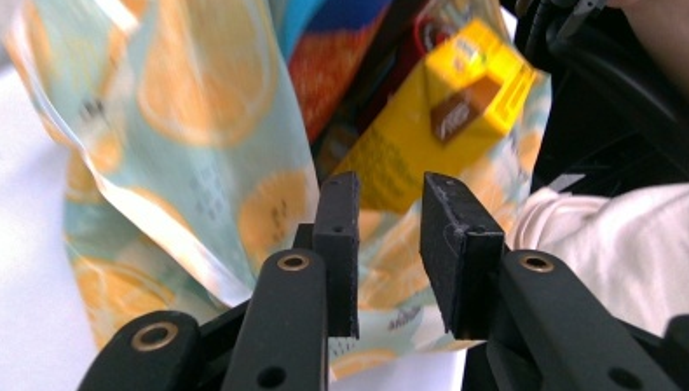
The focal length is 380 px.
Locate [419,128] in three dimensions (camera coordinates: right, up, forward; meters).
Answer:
(0.029, 0.026, 0.148)

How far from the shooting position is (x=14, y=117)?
16.7 cm

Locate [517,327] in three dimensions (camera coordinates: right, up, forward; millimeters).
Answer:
(32, -25, 69)

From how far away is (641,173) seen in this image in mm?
1108

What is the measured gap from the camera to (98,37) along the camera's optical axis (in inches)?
5.01

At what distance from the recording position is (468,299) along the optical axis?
8.0cm

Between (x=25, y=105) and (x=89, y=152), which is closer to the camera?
(x=89, y=152)

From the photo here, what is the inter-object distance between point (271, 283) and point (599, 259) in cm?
25.9

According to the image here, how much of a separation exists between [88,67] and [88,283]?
0.080 m

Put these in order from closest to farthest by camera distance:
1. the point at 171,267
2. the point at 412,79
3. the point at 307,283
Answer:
the point at 307,283 → the point at 412,79 → the point at 171,267

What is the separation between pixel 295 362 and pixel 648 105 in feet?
1.591

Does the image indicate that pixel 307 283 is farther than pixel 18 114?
No

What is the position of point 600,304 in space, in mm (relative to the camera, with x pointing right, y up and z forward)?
(41, -18, 59)

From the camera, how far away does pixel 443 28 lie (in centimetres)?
22.5

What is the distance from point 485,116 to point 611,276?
6.89 inches

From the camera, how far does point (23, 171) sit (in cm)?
15.8

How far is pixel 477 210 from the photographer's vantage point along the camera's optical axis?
0.086 meters

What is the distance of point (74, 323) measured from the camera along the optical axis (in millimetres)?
140

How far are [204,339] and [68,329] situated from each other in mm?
108

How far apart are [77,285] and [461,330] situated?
0.139m

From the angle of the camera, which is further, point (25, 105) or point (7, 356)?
point (25, 105)

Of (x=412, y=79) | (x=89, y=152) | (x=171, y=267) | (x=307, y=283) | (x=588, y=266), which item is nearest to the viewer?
(x=307, y=283)

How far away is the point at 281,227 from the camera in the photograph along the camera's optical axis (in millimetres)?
122
